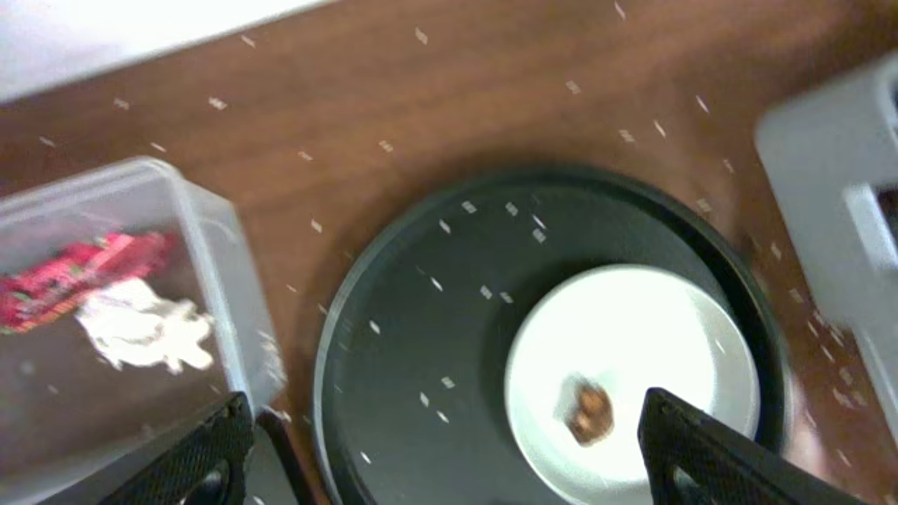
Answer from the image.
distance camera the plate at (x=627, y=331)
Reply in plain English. From the look of it, the plate at (x=627, y=331) is 14.2 in from the camera.
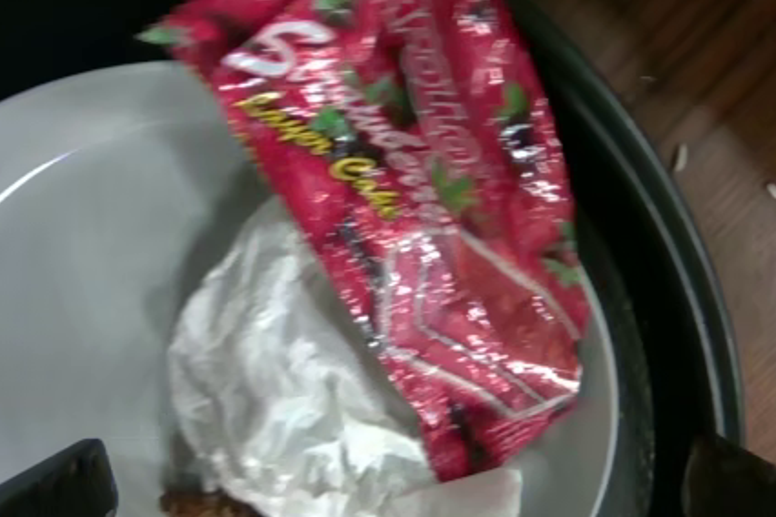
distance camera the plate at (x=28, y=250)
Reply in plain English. From the look of it, the plate is 5.4 in from the camera.
